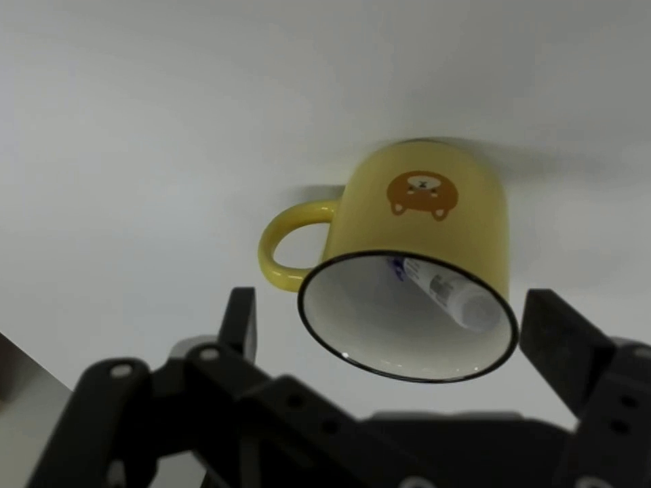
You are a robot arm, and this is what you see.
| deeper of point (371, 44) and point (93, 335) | point (93, 335) |
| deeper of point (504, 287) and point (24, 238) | point (24, 238) |
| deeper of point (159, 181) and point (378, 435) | point (159, 181) |
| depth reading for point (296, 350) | 46 cm |
